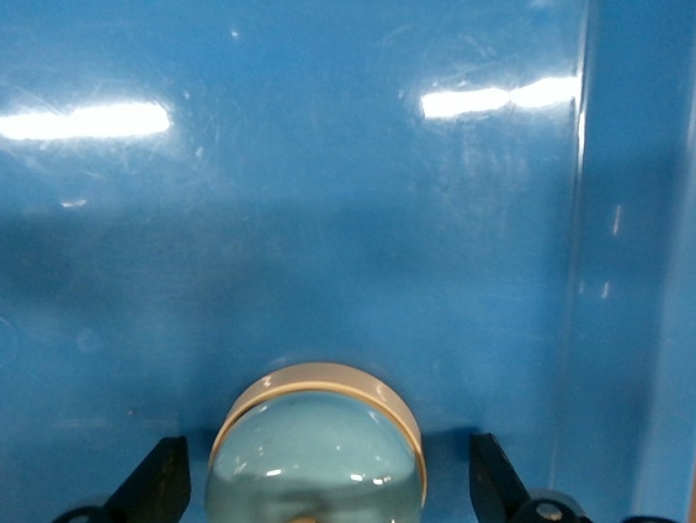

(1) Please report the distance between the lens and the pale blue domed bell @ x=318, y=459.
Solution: Roughly 11.7 centimeters.
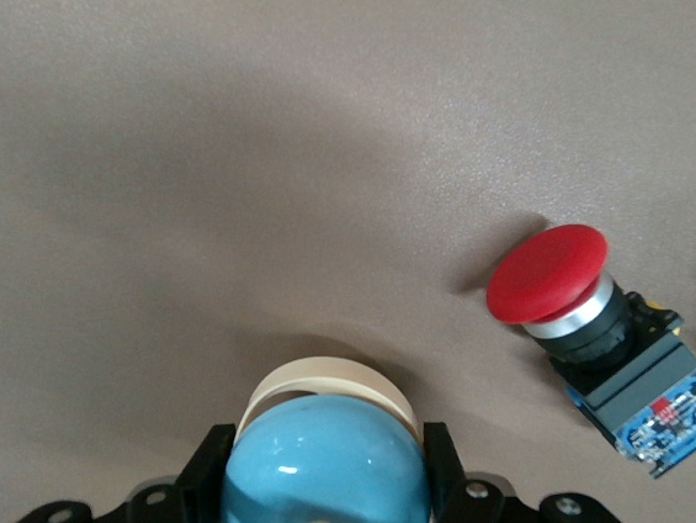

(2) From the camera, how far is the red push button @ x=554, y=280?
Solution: I'd estimate 12.8 centimeters.
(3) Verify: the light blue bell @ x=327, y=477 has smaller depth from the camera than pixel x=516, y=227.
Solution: Yes.
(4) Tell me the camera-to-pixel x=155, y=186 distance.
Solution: Around 15.3 centimeters.
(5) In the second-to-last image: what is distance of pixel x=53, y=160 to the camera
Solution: Approximately 13.5 centimeters.
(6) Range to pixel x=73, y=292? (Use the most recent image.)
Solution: Estimated at 16.0 centimeters.
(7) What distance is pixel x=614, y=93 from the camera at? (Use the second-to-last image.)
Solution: The depth is 11.9 centimeters.
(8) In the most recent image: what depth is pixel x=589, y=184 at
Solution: That's 15.2 centimeters.
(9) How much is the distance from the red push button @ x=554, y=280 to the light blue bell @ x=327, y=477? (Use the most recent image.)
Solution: ~7.9 centimeters
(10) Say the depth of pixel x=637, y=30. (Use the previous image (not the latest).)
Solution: 11.2 centimeters.
